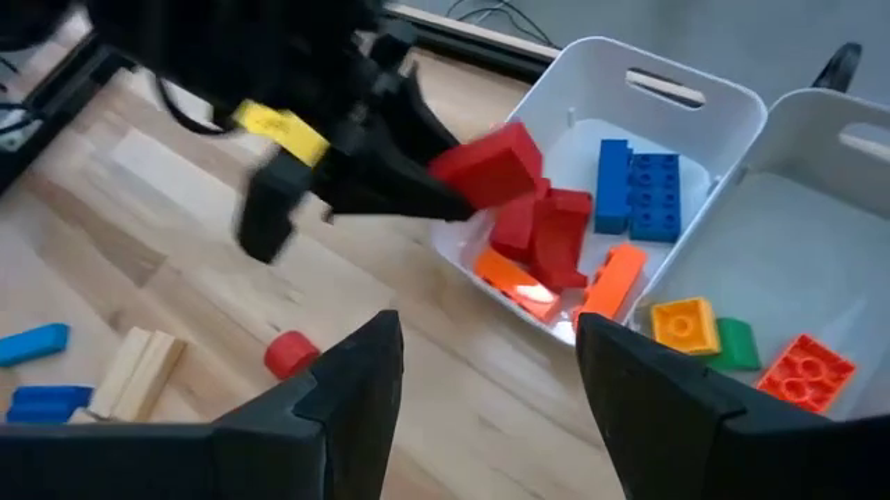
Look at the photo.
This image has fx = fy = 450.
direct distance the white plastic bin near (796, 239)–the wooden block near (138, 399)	523 mm
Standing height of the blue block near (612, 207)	38 mm
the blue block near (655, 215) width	32 mm
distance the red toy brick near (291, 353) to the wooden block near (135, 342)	162 mm
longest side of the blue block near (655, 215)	65 mm
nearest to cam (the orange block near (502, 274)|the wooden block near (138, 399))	the orange block
